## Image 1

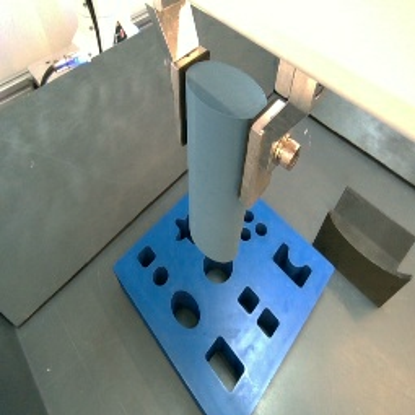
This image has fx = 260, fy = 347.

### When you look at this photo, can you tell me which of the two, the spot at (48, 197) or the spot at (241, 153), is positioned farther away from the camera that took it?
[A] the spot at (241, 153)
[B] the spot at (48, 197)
[B]

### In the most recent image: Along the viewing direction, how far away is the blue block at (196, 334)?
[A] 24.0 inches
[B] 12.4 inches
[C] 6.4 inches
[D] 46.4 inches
[B]

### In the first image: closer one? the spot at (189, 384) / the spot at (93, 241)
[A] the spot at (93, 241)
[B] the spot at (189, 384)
[B]

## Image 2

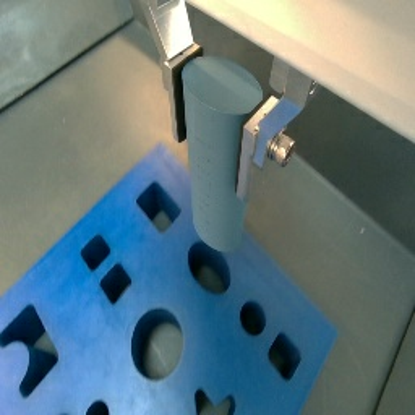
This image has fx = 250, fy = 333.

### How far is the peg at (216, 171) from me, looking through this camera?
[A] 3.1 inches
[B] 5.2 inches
[B]

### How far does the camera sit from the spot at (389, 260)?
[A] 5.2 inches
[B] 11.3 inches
[B]

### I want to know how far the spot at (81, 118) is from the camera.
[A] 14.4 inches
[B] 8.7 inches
[A]

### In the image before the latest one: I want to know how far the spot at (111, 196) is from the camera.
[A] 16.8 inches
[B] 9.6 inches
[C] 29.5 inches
[A]

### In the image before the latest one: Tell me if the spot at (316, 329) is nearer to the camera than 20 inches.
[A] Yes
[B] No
[A]

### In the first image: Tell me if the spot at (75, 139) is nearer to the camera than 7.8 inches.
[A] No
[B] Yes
[A]

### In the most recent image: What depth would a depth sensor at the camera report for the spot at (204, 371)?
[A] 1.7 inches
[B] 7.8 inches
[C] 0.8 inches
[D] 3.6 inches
[B]

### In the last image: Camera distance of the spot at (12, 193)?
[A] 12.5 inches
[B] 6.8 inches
[A]

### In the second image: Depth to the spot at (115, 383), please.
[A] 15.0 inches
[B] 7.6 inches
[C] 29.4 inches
[B]

